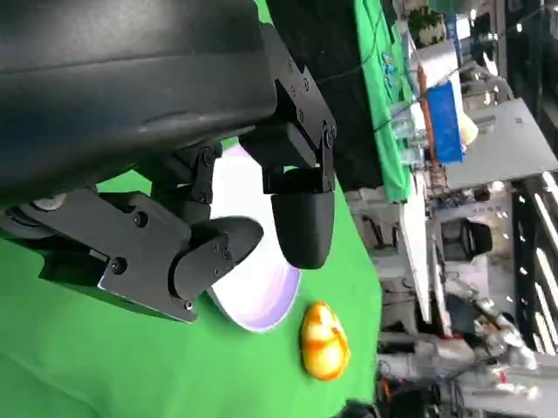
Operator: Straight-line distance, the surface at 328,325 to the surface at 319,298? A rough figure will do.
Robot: 3 inches
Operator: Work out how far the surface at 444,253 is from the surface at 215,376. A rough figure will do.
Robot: 128 inches
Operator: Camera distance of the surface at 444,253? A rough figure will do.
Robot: 124 inches
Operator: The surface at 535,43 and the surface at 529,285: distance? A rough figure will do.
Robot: 125 inches
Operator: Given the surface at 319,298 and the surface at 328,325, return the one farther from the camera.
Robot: the surface at 319,298
